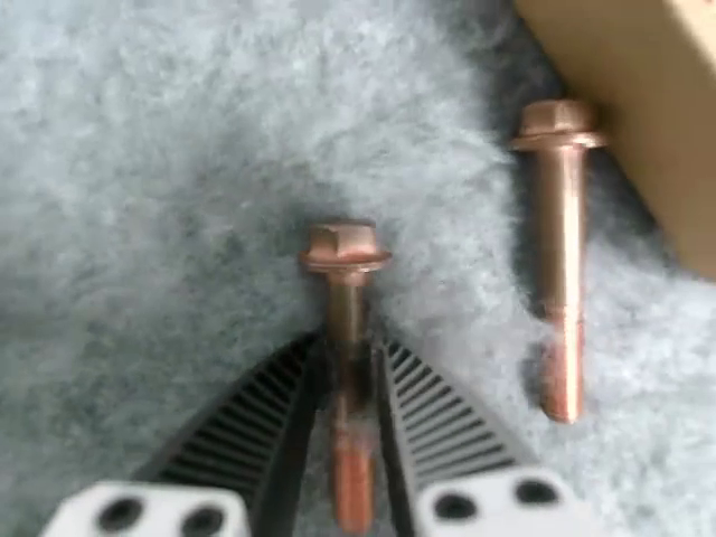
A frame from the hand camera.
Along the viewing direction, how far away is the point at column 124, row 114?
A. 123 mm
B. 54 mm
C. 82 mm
A. 123 mm

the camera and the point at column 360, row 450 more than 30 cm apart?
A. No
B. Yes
A. No

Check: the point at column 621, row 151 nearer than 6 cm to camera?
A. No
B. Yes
A. No

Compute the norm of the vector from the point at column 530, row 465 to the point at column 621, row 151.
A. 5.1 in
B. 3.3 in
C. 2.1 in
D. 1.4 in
B. 3.3 in

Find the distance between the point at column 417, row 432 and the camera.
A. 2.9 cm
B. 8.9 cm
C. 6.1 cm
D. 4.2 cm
B. 8.9 cm

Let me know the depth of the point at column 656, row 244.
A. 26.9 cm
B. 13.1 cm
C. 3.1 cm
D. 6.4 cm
B. 13.1 cm

